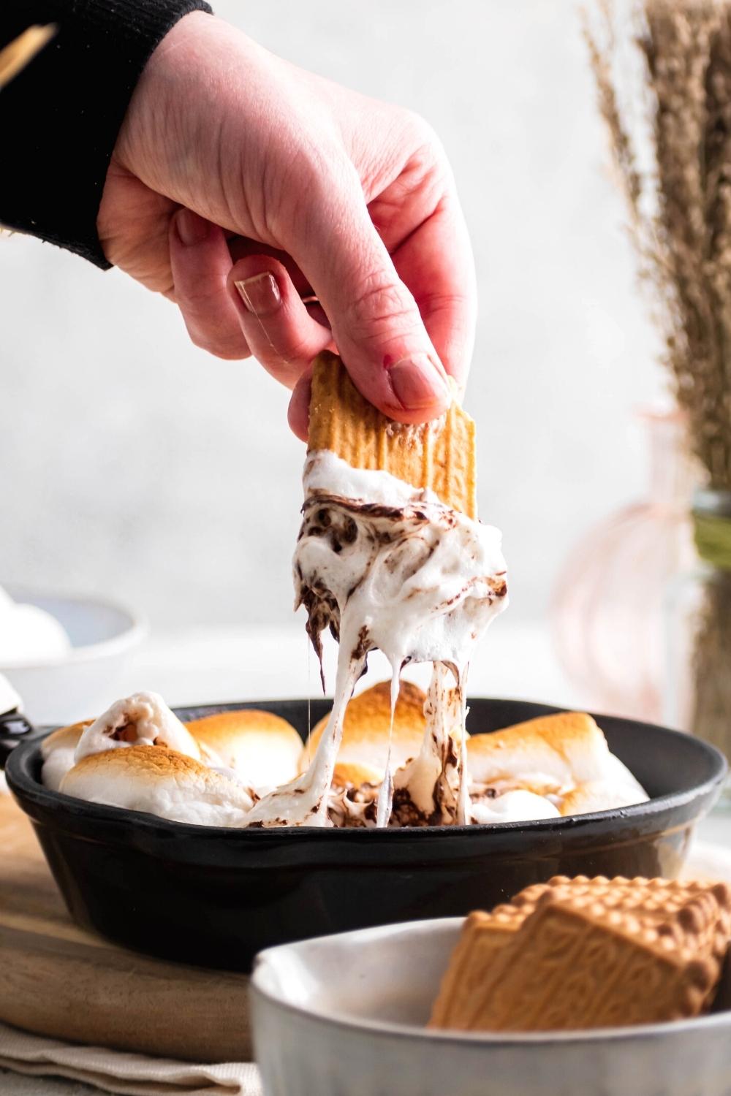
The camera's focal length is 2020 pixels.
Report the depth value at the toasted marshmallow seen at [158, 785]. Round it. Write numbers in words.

Fifty-five centimetres

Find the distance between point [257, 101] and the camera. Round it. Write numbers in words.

Sixty-one centimetres

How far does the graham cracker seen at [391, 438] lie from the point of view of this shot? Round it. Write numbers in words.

Fifty-seven centimetres

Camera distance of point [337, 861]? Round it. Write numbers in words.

Fifty-two centimetres

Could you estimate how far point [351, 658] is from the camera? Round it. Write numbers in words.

Fifty-four centimetres

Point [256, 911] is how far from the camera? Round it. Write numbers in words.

Fifty-three centimetres

